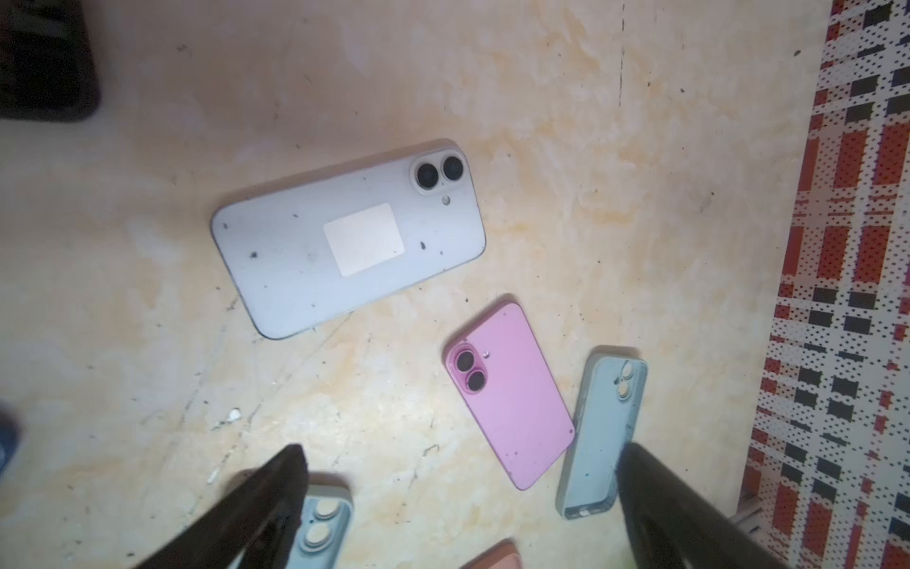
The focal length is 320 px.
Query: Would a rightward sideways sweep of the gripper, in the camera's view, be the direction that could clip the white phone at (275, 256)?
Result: no
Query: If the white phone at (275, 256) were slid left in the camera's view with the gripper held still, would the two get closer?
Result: no
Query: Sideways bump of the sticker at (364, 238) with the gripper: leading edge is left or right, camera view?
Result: left
